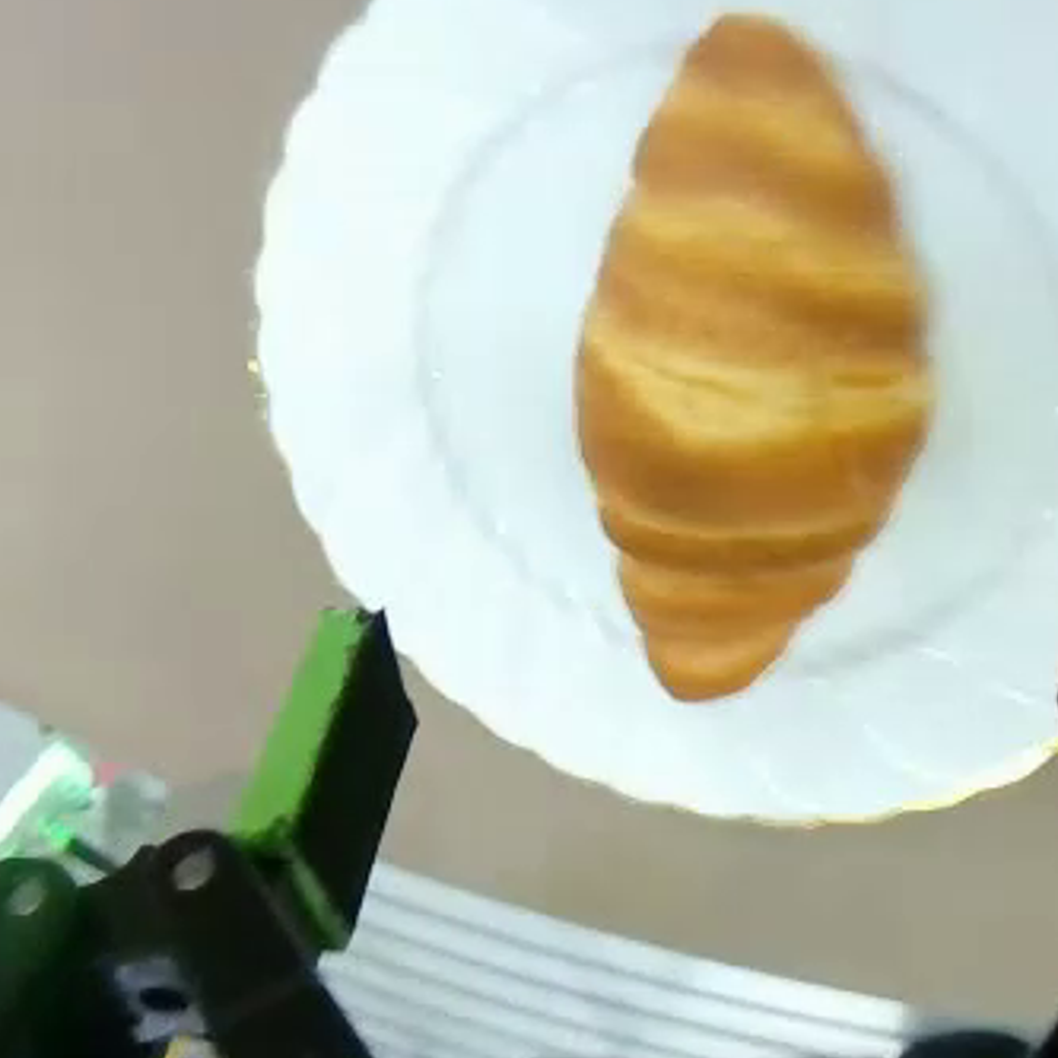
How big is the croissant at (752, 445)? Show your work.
Actual size ≈ 13.9 cm
Edge pixels: (752, 17), (752, 681)
Apparent size = 681 - 17 = 664 px
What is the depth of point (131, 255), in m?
0.276
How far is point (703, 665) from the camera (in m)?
0.243
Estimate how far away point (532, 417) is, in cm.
25.3
